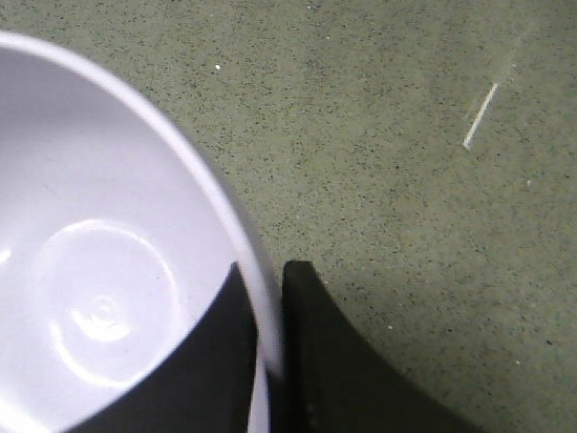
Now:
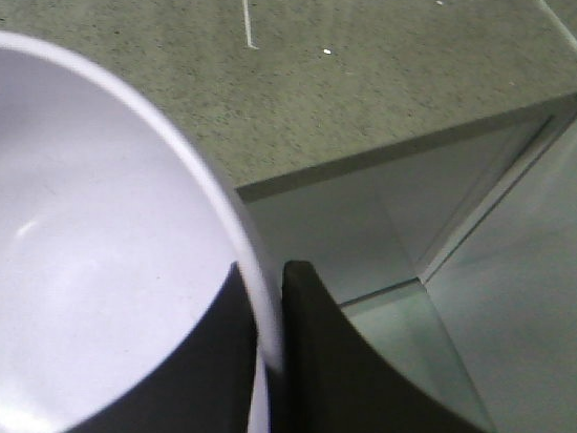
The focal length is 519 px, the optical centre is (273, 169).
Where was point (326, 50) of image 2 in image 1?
out of view
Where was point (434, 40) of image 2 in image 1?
out of view
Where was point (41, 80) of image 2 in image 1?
moved
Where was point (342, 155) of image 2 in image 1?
out of view
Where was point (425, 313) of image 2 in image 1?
out of view
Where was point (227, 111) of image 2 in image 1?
[523, 328]
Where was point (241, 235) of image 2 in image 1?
moved
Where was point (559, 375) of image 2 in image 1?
out of view
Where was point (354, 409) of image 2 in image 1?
on the gripper
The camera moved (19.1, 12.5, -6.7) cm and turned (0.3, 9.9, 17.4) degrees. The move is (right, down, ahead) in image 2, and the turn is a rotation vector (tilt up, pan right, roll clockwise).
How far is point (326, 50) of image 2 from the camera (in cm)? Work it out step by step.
Match in image 1: out of view, so can't triangulate
Depth by eye: about 52.9 cm
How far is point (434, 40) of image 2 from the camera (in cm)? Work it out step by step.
Match in image 1: out of view, so can't triangulate
Depth by eye: about 53.4 cm
